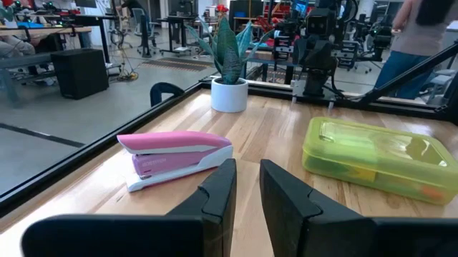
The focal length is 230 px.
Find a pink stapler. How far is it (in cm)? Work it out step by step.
Pixel: (174, 154)
Opposite edges: (133, 161), (230, 142)
Span in pixels = √((230 − 133)² + (161 − 142)²) = 99 px
Real span ≈ 14.9 cm
Depth = focal length × real span / span in pixels = 230 × 14.9 / 99 = 34.6 cm
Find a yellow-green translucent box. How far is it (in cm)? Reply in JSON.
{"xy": [396, 161], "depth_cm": 32.2}
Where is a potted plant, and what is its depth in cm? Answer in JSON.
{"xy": [227, 48], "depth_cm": 52.3}
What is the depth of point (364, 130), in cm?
42.3
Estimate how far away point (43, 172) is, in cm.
32.9
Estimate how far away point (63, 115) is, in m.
2.468
